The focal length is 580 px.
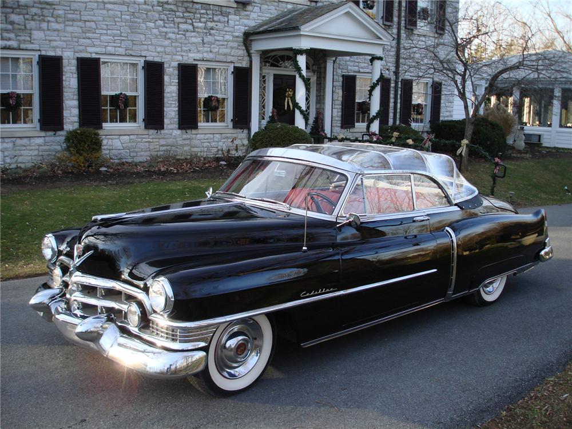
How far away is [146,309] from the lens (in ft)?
12.4

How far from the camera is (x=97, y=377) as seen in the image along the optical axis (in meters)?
4.25

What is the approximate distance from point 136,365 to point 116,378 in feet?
2.51

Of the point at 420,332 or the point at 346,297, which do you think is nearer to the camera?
the point at 346,297

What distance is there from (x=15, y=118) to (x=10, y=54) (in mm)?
1362

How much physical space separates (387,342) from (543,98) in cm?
2378

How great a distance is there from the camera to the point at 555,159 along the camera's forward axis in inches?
806

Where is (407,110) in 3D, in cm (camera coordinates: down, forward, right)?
(-378, 2100, 440)

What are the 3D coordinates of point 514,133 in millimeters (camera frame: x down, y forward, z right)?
(-3218, 23047, 9086)

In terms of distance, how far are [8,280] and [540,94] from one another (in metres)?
22.5

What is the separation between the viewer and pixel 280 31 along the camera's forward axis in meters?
15.3

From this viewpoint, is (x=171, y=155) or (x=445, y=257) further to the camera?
(x=171, y=155)

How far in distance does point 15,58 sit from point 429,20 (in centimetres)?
1457

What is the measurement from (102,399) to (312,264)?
5.70 ft

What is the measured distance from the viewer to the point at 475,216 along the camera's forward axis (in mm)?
5934

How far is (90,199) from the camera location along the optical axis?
33.9 ft

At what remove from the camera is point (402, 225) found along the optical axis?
5.22 metres

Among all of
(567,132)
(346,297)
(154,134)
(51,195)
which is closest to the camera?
(346,297)

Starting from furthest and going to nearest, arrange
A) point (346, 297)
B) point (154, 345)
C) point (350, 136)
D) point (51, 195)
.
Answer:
1. point (350, 136)
2. point (51, 195)
3. point (346, 297)
4. point (154, 345)

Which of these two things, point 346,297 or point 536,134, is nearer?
point 346,297

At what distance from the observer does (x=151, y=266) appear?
3.97 m

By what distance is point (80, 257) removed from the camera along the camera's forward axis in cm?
435

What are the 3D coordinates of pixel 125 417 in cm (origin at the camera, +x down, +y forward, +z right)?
(129, 368, -102)
